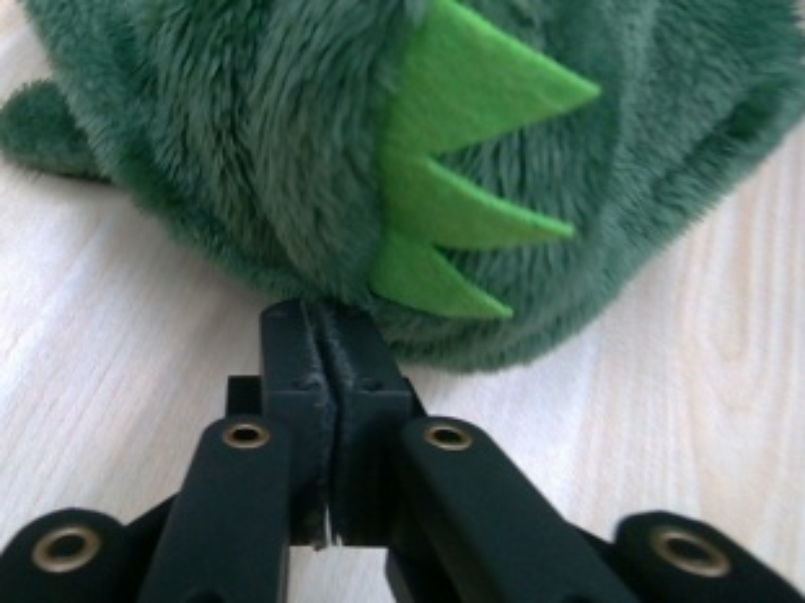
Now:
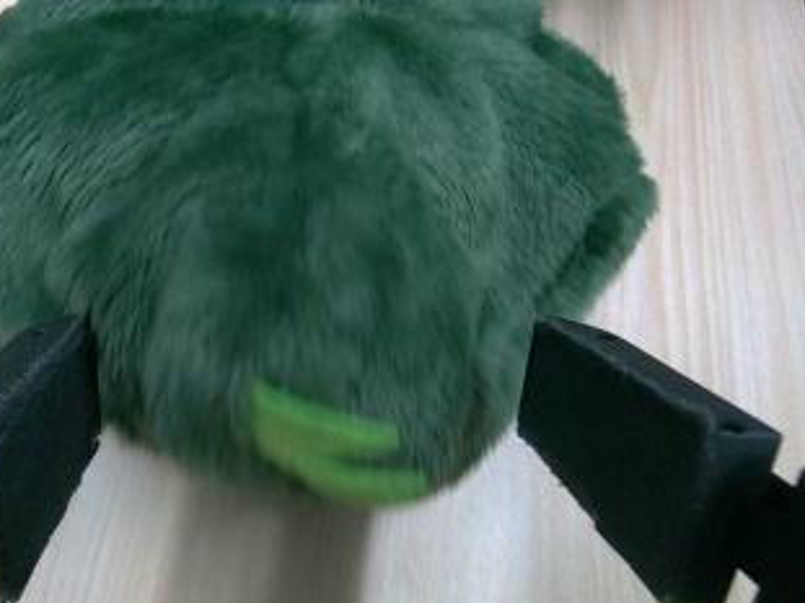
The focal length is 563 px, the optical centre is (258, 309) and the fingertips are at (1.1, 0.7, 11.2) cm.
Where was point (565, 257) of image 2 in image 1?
[700, 139]
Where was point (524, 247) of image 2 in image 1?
[652, 123]
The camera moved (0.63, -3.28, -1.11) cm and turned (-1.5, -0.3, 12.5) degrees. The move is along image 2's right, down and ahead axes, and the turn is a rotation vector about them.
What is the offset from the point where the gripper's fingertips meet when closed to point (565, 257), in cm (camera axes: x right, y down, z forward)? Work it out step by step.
Same point in image 1: (700, 139)
Lens distortion: small
Corrected for the turn = (700, 139) rotated by (1.5, 0.3, -12.5) degrees = (660, 29)
Shift in y = 29 - 257 = -228 px
Pixels from centre = 29 - 309 = -280 px
Depth = (focal length * move down - pixels from centre * move ahead) / shift = (563 * (-3.28) - (-280) * (-1.11)) / (-228) = (-1846.64 - 310.8) / (-228) = -2157.44 / (-228) = 9.5 cm
Right of the camera = (x - centre x) * depth / focal length = (565 - 258) * 9.5 / 563 = 5.2 cm
Down from the camera = (y - centre y) * depth / focal length = (257 - 309) * 9.5 / 563 = -0.9 cm
Offset = (right, down, depth) - fingertips = (5.2, -0.9, 9.5) - (1.1, 0.7, 11.2) = (4.1, -1.6, -1.7) cm
Between the fingers? no
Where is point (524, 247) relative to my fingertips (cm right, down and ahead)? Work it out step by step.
Same point in image 1: (652, 123)
Lens distortion: small
Corrected for the turn = (652, 123) rotated by (1.5, 0.3, -12.5) degrees = (609, 23)
Shift in y = 23 - 247 = -224 px
Pixels from centre = 23 - 309 = -286 px
Depth = (focal length * move down - pixels from centre * move ahead) / shift = (563 * (-3.28) - (-286) * (-1.11)) / (-224) = (-1846.64 - 317.46) / (-224) = -2164.1 / (-224) = 9.7 cm
Right of the camera = (x - centre x) * depth / focal length = (524 - 258) * 9.7 / 563 = 4.6 cm
Down from the camera = (y - centre y) * depth / focal length = (247 - 309) * 9.7 / 563 = -1.1 cm
Offset = (right, down, depth) - fingertips = (4.6, -1.1, 9.7) - (1.1, 0.7, 11.2) = (3.5, -1.8, -1.5) cm
Between the fingers? no
